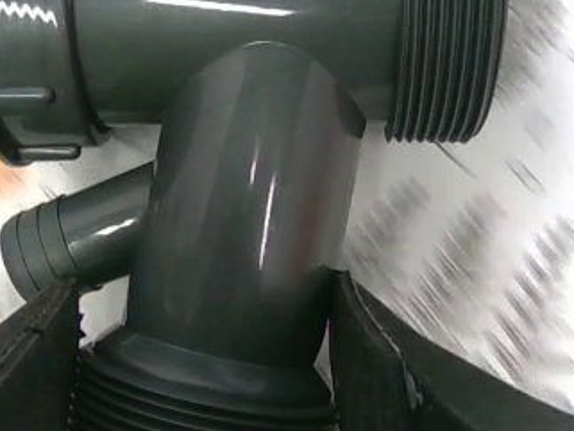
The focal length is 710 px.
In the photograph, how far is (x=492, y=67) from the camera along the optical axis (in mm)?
135

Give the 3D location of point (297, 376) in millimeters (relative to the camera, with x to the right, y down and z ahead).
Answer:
(2, 31, 136)

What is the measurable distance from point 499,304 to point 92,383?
0.326 ft

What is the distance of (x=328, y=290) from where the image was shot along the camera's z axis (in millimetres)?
144

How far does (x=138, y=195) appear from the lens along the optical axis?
5.87 inches

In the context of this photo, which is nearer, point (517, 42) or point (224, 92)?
point (224, 92)

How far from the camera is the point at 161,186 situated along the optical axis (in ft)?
0.452

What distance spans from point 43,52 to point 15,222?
0.040m

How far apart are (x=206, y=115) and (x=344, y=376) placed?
0.181 ft

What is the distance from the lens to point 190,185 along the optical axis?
133 millimetres

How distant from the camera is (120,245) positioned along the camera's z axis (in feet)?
0.488

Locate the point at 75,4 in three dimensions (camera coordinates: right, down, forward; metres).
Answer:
(-0.040, -0.040, 0.131)

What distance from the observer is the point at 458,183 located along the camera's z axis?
0.178m

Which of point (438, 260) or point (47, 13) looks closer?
point (47, 13)

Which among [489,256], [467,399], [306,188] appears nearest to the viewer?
[467,399]

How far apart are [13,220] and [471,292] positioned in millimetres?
109

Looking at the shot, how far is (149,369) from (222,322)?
0.052 feet

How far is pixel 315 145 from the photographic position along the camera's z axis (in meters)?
0.136

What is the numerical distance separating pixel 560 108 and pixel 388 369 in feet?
0.345

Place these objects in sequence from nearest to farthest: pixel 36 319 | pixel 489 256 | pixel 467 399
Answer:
1. pixel 467 399
2. pixel 36 319
3. pixel 489 256

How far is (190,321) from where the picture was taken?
5.13 inches

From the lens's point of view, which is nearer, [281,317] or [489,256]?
[281,317]

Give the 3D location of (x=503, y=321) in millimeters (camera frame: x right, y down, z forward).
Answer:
(51, 25, 175)
